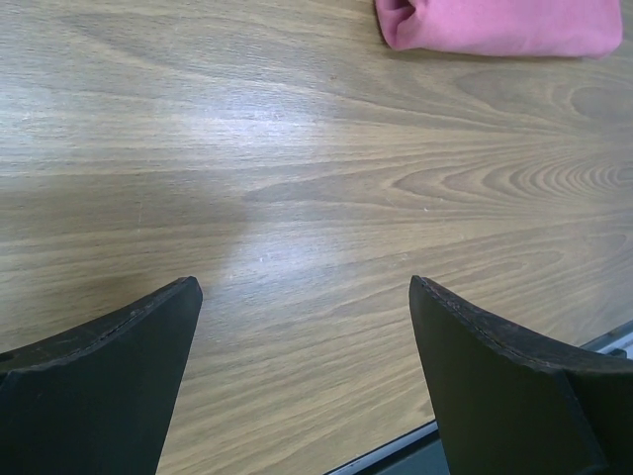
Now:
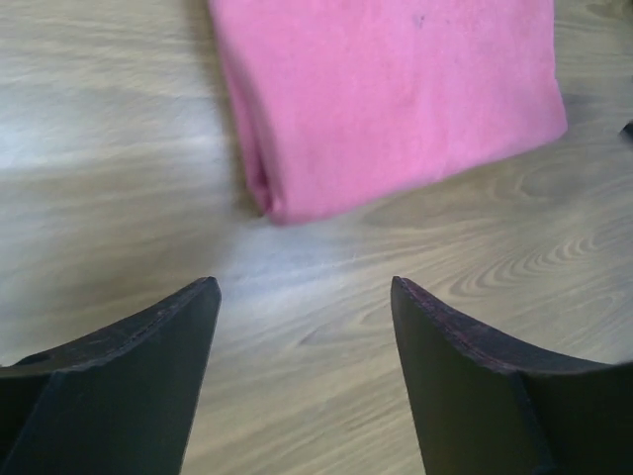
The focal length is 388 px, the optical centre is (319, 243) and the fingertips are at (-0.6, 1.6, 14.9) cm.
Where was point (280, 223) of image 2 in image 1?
[409, 38]
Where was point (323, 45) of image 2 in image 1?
out of view
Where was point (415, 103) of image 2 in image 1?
out of view
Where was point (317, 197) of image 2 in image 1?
[447, 16]
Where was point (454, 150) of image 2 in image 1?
[543, 22]
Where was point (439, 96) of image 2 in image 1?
out of view
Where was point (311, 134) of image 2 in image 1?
out of view
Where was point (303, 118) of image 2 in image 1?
out of view
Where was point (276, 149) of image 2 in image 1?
out of view
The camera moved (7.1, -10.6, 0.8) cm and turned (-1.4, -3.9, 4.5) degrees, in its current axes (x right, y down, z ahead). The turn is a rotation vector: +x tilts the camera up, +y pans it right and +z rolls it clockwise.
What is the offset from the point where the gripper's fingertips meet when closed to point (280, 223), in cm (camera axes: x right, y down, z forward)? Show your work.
Match in image 1: (409, 38)
Lens distortion: small
Corrected for the turn = (409, 38) rotated by (1.4, 3.9, -4.5) degrees = (421, 14)
Shift in y = 14 - 223 = -209 px
Pixels from centre = 14 - 243 = -229 px
Depth = (focal length * move down - pixels from centre * move ahead) / shift = (388 * (-10.6) - (-229) * 0.8) / (-209) = (-4112.8 - (-183.2)) / (-209) = -3929.6 / (-209) = 18.8 cm
Right of the camera = (x - centre x) * depth / focal length = (280 - 319) * 18.8 / 388 = -1.9 cm
Down from the camera = (y - centre y) * depth / focal length = (223 - 243) * 18.8 / 388 = -1.0 cm
From the fingertips = (right, down, depth) - fingertips = (-1.9, -1.0, 18.8) - (-0.6, 1.6, 14.9) = (-1.3, -2.6, 3.9) cm
Is that point where the fingertips would close? no
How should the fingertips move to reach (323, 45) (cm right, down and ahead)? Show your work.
Match in image 1: out of view, so can't triangulate
Depth by eye ~ 18.8 cm
Right of the camera = (x - centre x) * depth / focal length = (323 - 319) * 18.8 / 388 = 0.2 cm
Down from the camera = (y - centre y) * depth / focal length = (45 - 243) * 18.8 / 388 = -9.6 cm
From the fingertips = (right, down, depth) - fingertips = (0.2, -9.6, 18.8) - (-0.6, 1.6, 14.9) = (0.8, -11.2, 3.9) cm
Is that point where the fingertips would close? no
